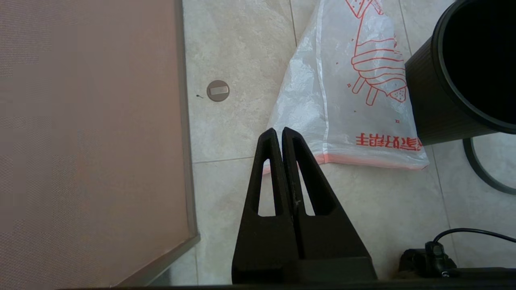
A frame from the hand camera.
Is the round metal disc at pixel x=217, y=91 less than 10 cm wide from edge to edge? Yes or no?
yes

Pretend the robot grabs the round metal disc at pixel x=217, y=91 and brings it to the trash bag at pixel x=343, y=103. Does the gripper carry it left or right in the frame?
right

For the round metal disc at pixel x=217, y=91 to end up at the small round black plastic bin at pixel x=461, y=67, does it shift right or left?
right

